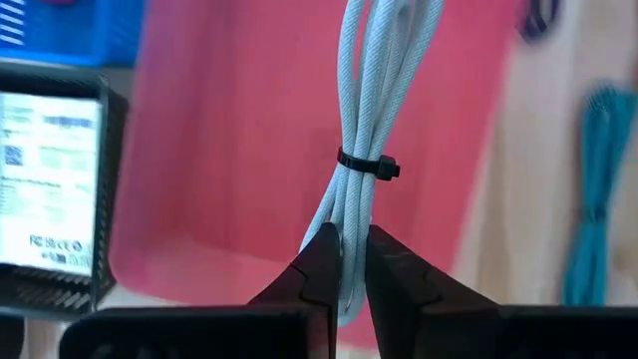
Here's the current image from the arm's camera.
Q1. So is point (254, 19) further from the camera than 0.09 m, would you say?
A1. yes

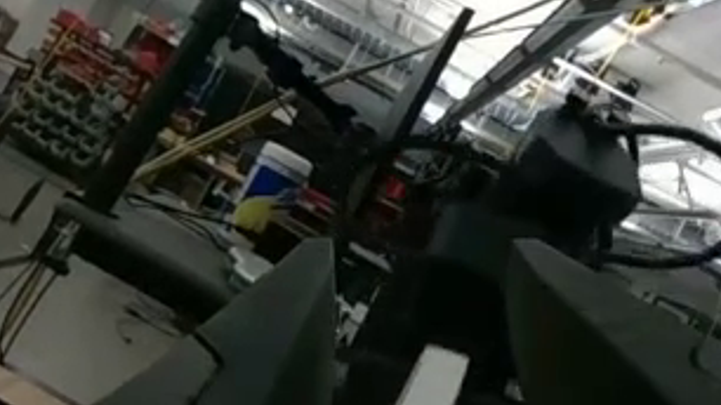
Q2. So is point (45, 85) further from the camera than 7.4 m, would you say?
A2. no

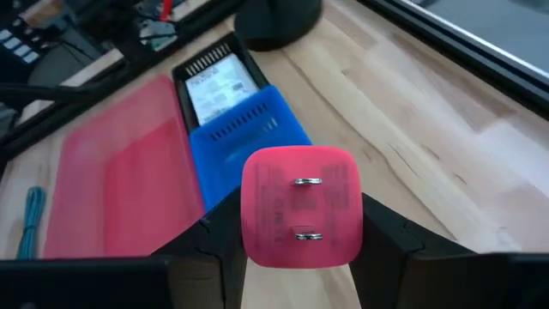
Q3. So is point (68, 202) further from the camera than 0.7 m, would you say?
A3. no

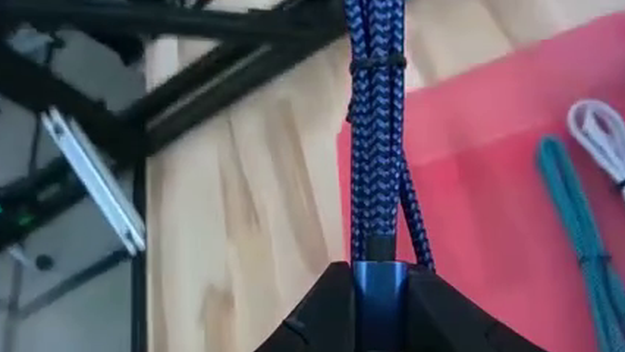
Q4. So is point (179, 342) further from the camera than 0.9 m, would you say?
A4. no

